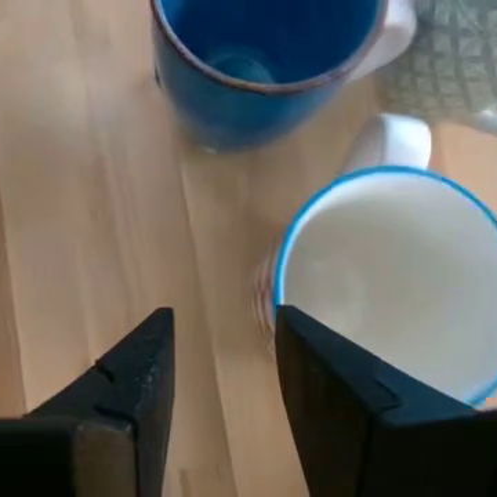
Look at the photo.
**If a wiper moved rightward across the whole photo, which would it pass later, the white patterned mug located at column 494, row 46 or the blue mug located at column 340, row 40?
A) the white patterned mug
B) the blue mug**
A)

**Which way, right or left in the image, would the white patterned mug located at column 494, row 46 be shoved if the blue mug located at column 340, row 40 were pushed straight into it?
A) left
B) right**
B)

